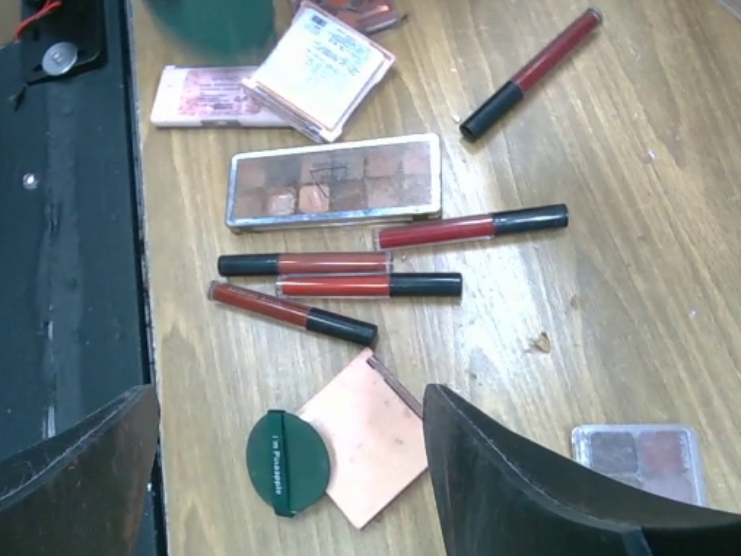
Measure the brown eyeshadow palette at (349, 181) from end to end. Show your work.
True size ≈ 12.9 cm
Opposite edges: (229, 189), (440, 176)
Size in pixels = √((440 − 229)² + (189 − 176)²) = 211 px
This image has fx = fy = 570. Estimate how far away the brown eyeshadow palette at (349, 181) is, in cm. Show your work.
Depth = focal length × true size ÷ size in pixels = 570 × 12.9 ÷ 211 = 34.8 cm
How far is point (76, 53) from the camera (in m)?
0.43
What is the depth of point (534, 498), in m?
0.08
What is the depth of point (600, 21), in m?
0.33
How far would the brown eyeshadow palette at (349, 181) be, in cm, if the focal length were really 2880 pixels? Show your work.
Depth = focal length × true size ÷ size in pixels = 2880 × 12.9 ÷ 211 = 176.1 cm
